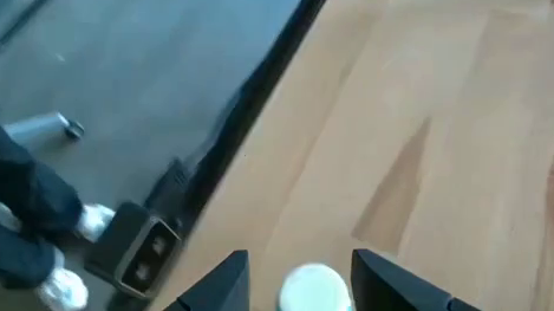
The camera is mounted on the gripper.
What's the image-vertical offset of the small jar at (315, 304) from the gripper's line in the wrist camera? Answer in cm. Roughly is fine. -> Estimate: 3 centimetres down.
How far is it, along the gripper's heading, from the fingertips to the small jar at (315, 304)? Answer in cm. Roughly is fine. -> Around 3 centimetres forward.
